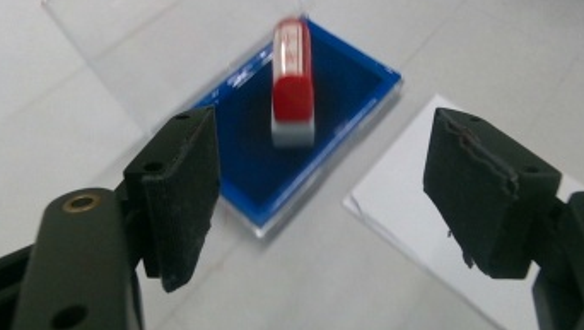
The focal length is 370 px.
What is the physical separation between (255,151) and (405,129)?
0.319ft

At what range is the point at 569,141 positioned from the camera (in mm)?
231

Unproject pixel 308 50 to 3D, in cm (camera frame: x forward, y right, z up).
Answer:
(19.1, 0.8, 5.9)

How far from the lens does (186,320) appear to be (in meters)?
0.183

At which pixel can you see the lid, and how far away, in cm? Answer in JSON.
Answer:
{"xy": [175, 41], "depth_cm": 24.3}

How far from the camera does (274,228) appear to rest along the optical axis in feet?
0.672

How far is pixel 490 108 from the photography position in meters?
0.243

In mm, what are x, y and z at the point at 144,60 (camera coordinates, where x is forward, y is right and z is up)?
(232, -92, 65)

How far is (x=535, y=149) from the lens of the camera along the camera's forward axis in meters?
0.228

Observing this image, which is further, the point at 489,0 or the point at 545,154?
the point at 489,0

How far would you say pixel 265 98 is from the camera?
22.9 centimetres

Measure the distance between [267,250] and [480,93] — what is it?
17.7cm

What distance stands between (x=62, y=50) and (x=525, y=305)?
33.3 centimetres

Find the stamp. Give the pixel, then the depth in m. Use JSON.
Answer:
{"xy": [292, 93], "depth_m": 0.183}

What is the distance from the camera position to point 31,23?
281 millimetres

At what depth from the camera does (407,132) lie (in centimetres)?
23.1

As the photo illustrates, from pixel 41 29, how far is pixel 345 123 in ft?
0.780

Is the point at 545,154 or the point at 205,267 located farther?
the point at 545,154

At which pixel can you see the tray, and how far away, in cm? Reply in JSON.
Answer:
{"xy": [338, 93], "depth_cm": 23.1}

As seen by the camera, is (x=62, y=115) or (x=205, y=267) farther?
(x=62, y=115)
